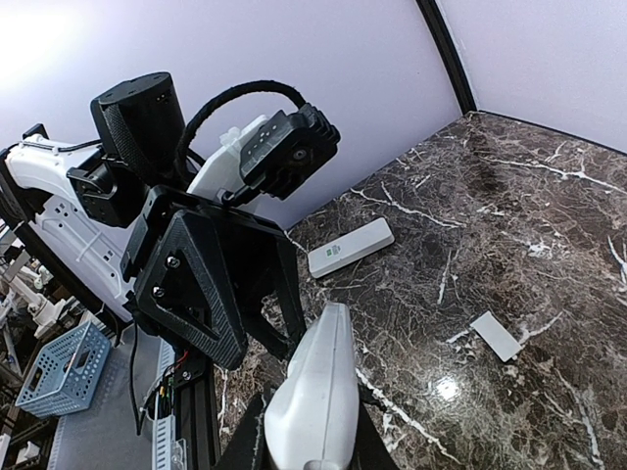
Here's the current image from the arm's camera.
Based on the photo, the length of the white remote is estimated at 0.135 meters.
